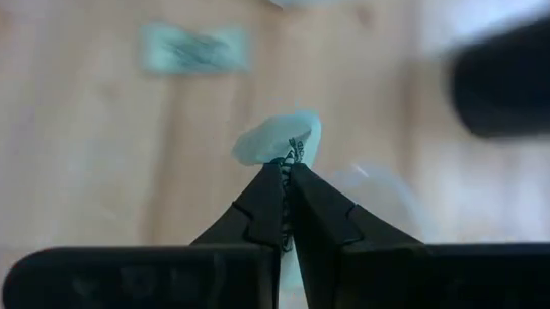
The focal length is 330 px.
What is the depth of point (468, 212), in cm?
24.7
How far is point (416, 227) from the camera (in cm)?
23.3
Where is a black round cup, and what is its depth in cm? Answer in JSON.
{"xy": [520, 71], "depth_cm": 20.0}
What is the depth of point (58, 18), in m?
0.183
